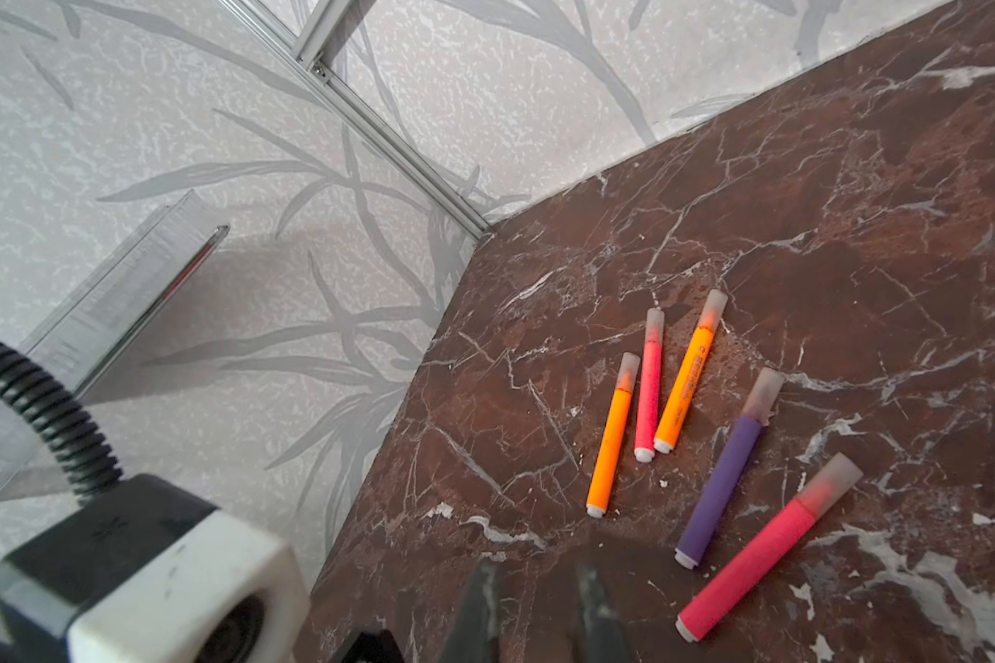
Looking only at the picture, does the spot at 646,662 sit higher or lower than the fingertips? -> Lower.
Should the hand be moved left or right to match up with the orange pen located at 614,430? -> Right.
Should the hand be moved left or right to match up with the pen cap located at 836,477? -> Right.
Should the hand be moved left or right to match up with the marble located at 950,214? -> Right.
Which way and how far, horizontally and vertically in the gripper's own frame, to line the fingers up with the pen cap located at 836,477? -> 0.174 m right, then 0.110 m down.
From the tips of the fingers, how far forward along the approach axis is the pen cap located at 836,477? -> 0.134 m.
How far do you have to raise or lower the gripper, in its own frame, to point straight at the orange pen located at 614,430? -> 0.174 m down.
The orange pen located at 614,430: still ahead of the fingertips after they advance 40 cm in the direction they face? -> No.
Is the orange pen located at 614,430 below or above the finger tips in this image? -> Above.
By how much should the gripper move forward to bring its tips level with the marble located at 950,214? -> 0.240 m.
